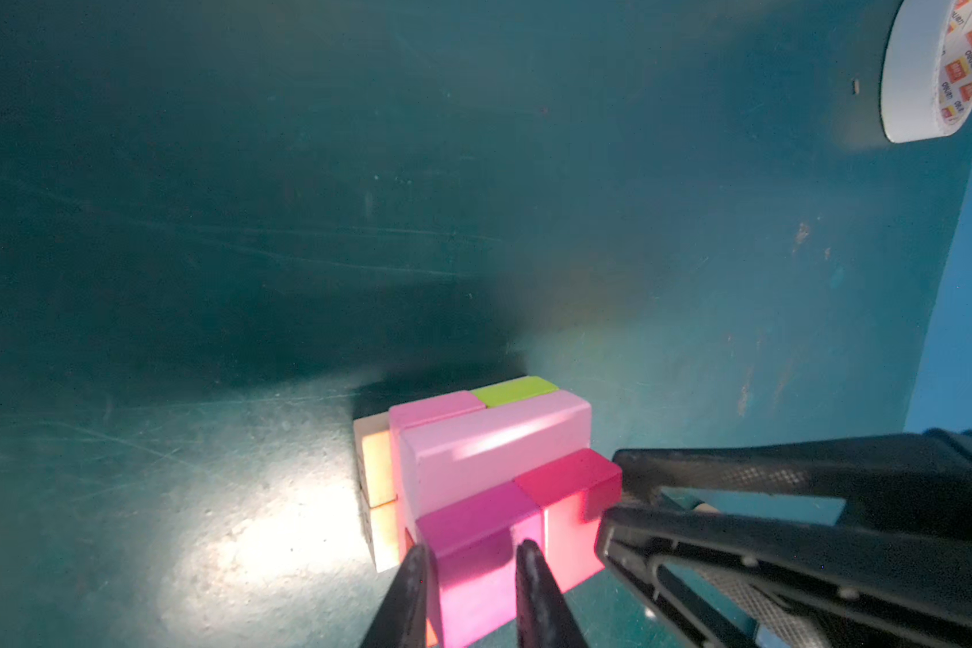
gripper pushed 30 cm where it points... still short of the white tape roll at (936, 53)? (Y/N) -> N
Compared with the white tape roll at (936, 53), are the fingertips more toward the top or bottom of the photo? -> Bottom
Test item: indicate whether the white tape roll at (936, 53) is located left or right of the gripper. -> Right
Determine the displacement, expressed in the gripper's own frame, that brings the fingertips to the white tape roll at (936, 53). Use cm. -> 28.0 cm right, 12.3 cm up and 21.3 cm forward
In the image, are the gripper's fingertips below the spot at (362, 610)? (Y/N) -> N
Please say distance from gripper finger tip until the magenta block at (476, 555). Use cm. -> ~0.2 cm
